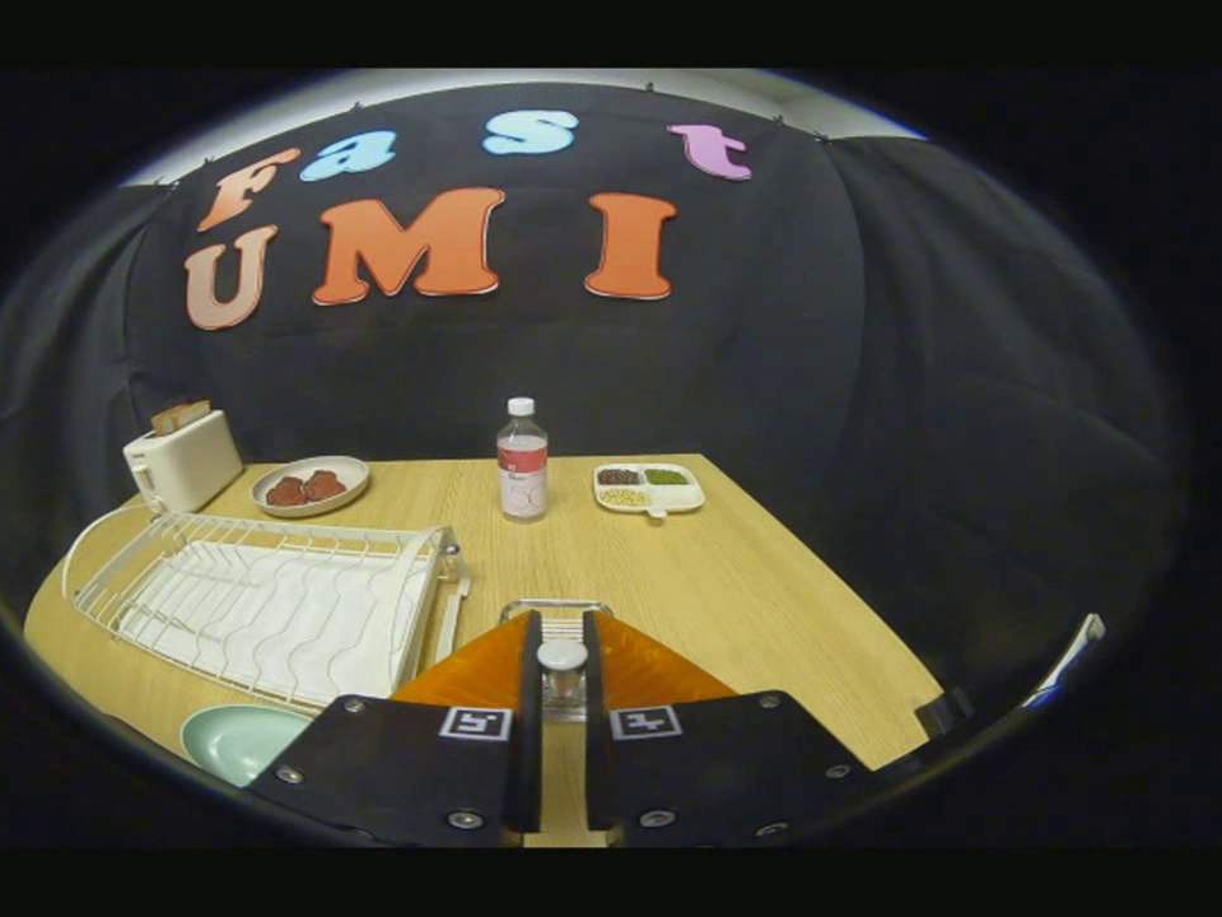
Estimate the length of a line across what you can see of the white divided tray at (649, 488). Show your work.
Real size ≈ 16.0 cm
Opposite edges: (593, 490), (702, 490)
Size in pixels = 702 - 593 = 109 px
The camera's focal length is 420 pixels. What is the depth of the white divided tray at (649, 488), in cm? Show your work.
Depth = focal length · real size / size in pixels = 420 · 16.0 / 109 = 61.7 cm
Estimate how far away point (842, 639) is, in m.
0.297
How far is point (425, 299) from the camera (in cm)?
60.7
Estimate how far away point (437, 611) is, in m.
0.355
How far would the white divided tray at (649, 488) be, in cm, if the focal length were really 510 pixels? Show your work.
Depth = focal length · real size / size in pixels = 510 · 16.0 / 109 = 74.9 cm
